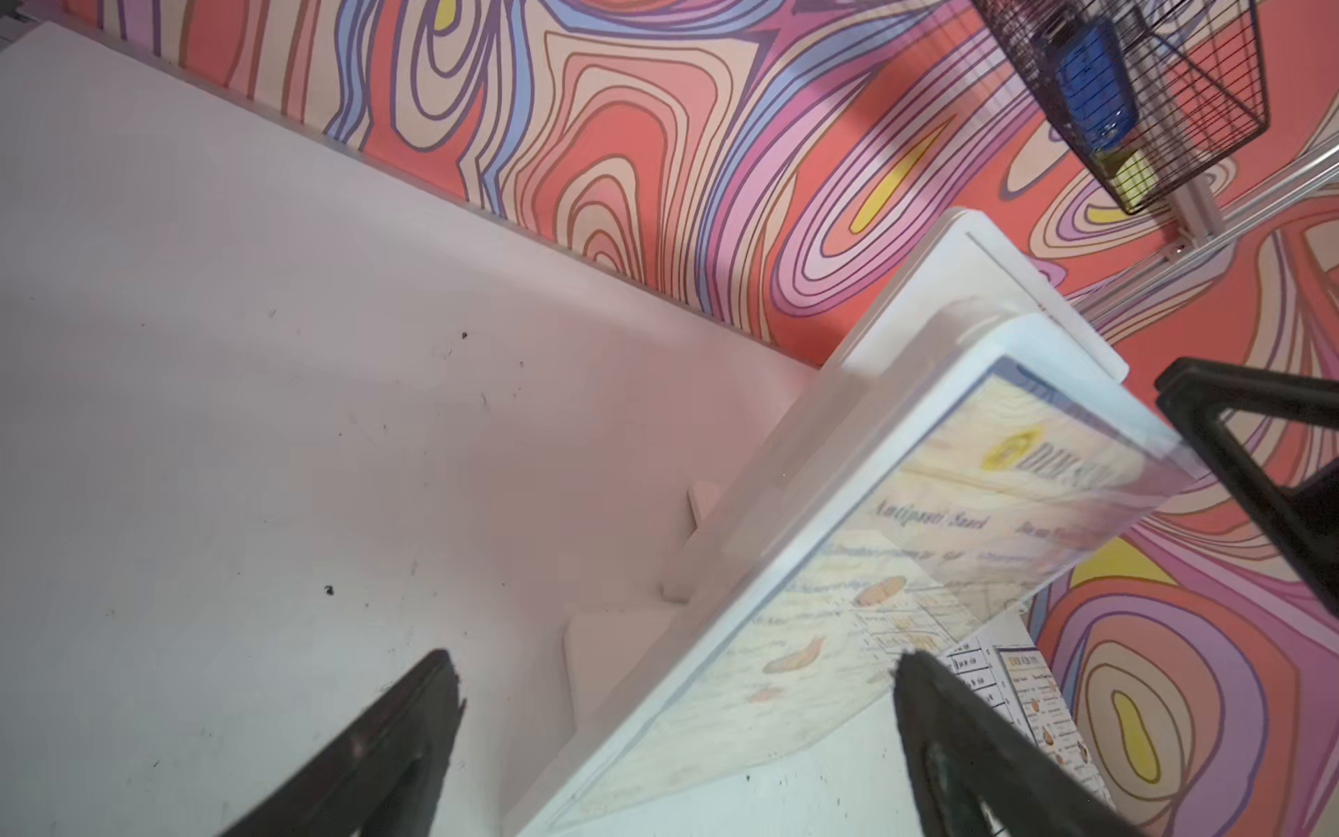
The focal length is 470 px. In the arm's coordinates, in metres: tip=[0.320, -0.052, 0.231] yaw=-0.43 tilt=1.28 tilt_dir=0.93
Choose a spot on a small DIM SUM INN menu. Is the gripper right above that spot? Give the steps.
Small DIM SUM INN menu: at (1020, 483)
Spot straight below the gripper: (413, 791)
Error right in the image: about 0.119 m
Error up in the image: about 0.067 m
Image right, in the arm's axes = (cos(yaw), sin(yaw)) = (cos(-0.43), sin(-0.43)) = (0.909, -0.417)
Image up, in the arm's axes = (-sin(yaw), cos(yaw)) = (0.417, 0.909)
Move = error right * image right + error up * image up = 0.119 * (0.909, -0.417) + 0.067 * (0.417, 0.909) = (0.136, 0.011) m
Goal = tip + move = (0.320, -0.052) + (0.136, 0.011) = (0.456, -0.041) m
Distance to move = sqrt(0.136^2 + 0.011^2) = 0.136 m
Lined up (within 0.02 m)? 0.136 >= 0.02, so no
